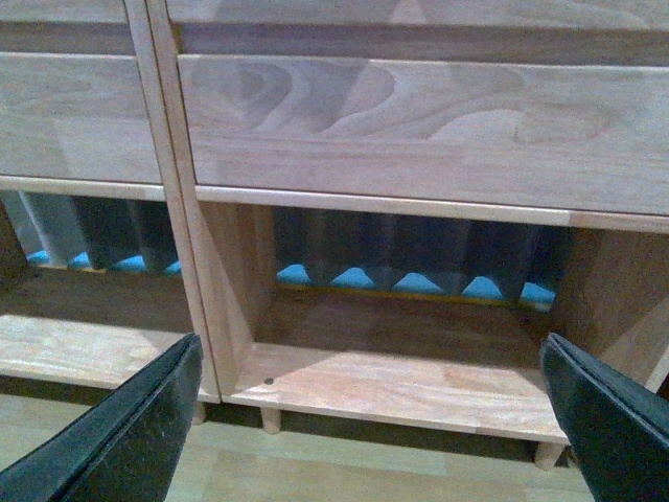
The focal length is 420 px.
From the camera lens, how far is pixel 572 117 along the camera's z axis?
1.221ft

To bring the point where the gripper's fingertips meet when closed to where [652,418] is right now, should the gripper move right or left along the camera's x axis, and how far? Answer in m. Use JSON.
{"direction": "right", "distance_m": 0.047}

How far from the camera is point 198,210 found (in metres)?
0.48

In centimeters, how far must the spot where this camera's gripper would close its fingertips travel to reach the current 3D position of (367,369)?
65.0

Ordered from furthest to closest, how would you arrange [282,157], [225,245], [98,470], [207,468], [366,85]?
1. [207,468]
2. [225,245]
3. [282,157]
4. [366,85]
5. [98,470]

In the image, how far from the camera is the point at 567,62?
35.0cm

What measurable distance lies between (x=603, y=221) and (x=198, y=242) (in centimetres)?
44.7

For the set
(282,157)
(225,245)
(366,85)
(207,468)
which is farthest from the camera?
(207,468)

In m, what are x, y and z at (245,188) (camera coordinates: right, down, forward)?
(-0.099, -0.074, 0.460)

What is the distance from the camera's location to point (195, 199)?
47.1cm

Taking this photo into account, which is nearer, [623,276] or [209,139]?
[209,139]

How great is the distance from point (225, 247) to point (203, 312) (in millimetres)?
93

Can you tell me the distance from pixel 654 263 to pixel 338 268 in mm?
505

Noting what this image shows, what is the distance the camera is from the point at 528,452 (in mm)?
723

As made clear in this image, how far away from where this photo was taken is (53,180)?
19.22 inches

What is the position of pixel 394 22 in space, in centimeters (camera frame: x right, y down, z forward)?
(5.1, -19.8, 35.0)

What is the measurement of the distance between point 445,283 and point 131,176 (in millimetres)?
589

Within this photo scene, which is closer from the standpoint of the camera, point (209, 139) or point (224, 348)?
point (209, 139)

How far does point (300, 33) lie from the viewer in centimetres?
36.6

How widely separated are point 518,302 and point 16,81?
35.42 inches

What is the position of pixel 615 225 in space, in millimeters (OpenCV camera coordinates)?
(287, -31, 422)

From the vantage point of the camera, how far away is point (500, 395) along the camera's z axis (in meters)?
0.67

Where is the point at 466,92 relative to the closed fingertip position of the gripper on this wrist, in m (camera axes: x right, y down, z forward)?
(0.111, -0.169, 0.271)

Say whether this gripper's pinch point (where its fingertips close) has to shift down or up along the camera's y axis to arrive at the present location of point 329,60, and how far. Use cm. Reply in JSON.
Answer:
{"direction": "up", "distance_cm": 19.9}

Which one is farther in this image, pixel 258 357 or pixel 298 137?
pixel 258 357

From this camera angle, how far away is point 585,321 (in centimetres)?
68.2

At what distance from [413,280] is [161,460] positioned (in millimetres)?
822
